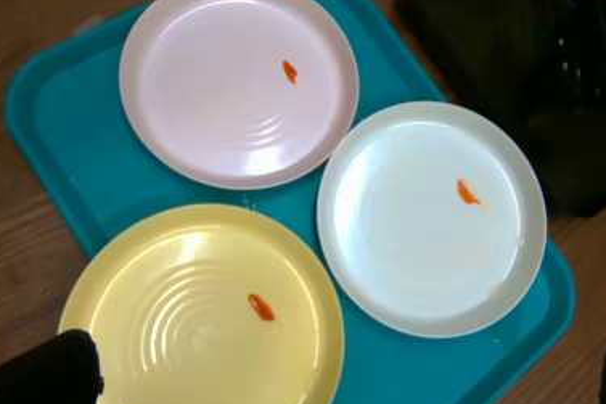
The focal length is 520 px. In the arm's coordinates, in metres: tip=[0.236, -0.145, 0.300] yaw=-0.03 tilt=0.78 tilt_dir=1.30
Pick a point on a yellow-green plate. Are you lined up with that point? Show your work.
Yellow-green plate: pixel (196, 317)
Spot straight below the gripper: (251, 340)
Error right in the picture ≈ -0.038 m
Error up in the picture ≈ 0.015 m
Picture right, in the arm's axes = (cos(yaw), sin(yaw)) = (cos(-0.03), sin(-0.03)) = (1.000, -0.030)
Picture up, in the arm's axes = (-sin(yaw), cos(yaw)) = (0.030, 1.000)
Move = error right × picture right + error up × picture up = -0.038 × (1.000, -0.030) + 0.015 × (0.030, 1.000) = (-0.038, 0.016) m
Goal = tip + move = (0.236, -0.145) + (-0.038, 0.016) = (0.198, -0.129) m
Length of the move = √((-0.038)² + 0.016²) = 0.041 m
Lined up (within 0.02 m)? 0.041 ≥ 0.02, so no
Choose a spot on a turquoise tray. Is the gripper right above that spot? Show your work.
Turquoise tray: pixel (44, 108)
Spot straight below the gripper: (251, 340)
Error right in the picture ≈ -0.165 m
Error up in the picture ≈ 0.164 m
Picture right, in the arm's axes = (cos(yaw), sin(yaw)) = (cos(-0.03), sin(-0.03)) = (1.000, -0.030)
Picture up, in the arm's axes = (-sin(yaw), cos(yaw)) = (0.030, 1.000)
Move = error right × picture right + error up × picture up = -0.165 × (1.000, -0.030) + 0.164 × (0.030, 1.000) = (-0.160, 0.169) m
Goal = tip + move = (0.236, -0.145) + (-0.160, 0.169) = (0.076, 0.024) m
Length of the move = √((-0.160)² + 0.169²) = 0.233 m
Lined up (within 0.02 m)? 0.233 ≥ 0.02, so no
